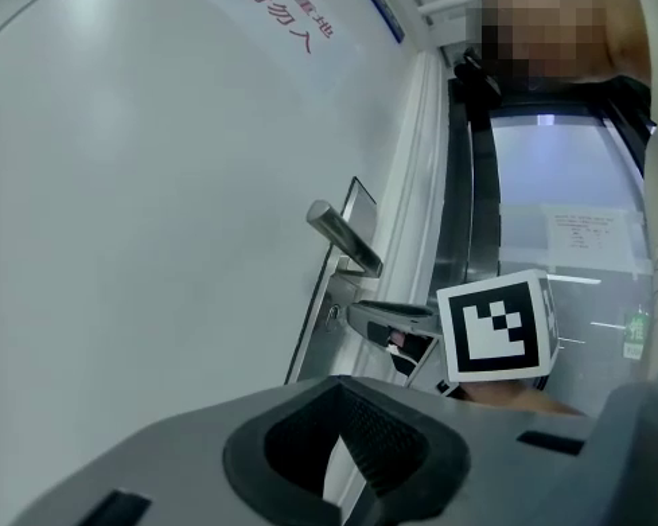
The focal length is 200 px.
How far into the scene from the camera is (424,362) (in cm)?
13.2

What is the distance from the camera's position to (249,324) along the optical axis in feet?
0.615

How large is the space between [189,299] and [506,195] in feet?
3.152

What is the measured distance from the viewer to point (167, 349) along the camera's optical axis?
0.429 feet

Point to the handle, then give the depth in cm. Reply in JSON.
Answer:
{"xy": [345, 237], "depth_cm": 19.5}

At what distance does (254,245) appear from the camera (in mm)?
190

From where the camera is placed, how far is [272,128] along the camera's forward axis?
0.194 meters

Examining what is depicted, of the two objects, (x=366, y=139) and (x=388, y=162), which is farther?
(x=388, y=162)

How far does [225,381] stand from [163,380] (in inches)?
2.29

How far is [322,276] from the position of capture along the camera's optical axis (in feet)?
0.841

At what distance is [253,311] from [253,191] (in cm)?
11.7

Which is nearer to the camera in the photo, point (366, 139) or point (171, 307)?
point (171, 307)

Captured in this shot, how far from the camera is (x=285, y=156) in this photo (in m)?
0.210

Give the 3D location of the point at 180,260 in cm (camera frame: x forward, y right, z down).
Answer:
(14.2, -11.7, -0.4)

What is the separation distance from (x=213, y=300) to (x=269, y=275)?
62 mm

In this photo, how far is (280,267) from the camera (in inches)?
8.41

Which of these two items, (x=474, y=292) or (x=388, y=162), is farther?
(x=388, y=162)

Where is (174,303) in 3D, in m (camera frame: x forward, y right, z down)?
(0.137, -0.123, 0.030)
